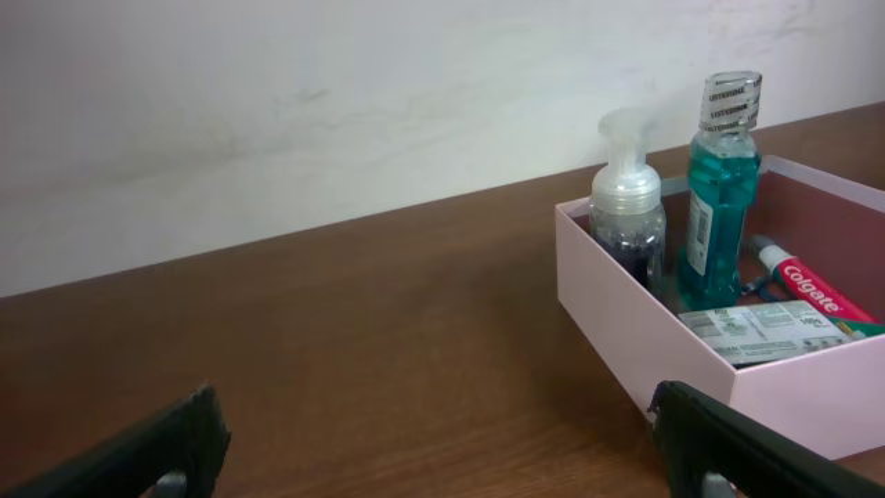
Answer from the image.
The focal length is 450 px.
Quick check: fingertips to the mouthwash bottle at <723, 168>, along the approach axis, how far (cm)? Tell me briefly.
Roughly 21.3 centimetres.
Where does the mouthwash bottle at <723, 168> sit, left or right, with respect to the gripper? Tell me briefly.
right
